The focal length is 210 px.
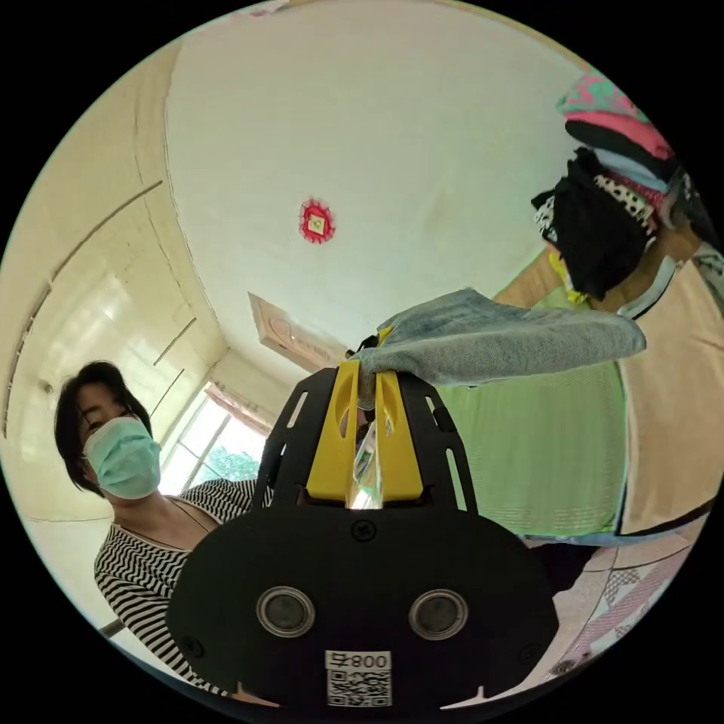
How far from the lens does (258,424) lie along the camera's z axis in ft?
12.864

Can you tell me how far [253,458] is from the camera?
373.1 cm
